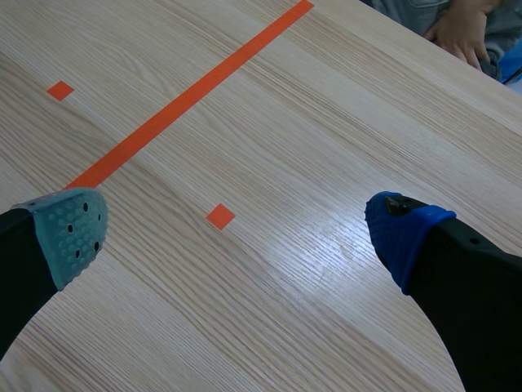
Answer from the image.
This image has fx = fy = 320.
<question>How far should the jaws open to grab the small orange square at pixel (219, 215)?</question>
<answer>Approx. 1.9 cm.</answer>
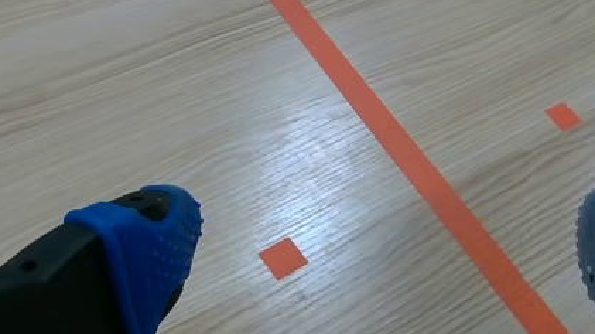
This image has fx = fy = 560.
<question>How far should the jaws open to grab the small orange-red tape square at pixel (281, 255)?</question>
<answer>Approx. 2.0 cm.</answer>
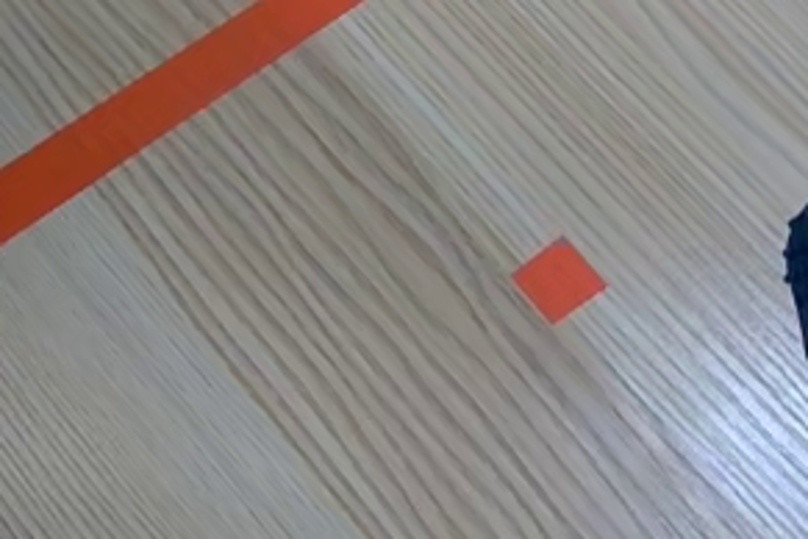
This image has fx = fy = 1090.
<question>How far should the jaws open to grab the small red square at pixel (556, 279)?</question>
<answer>Approx. 2.0 cm.</answer>
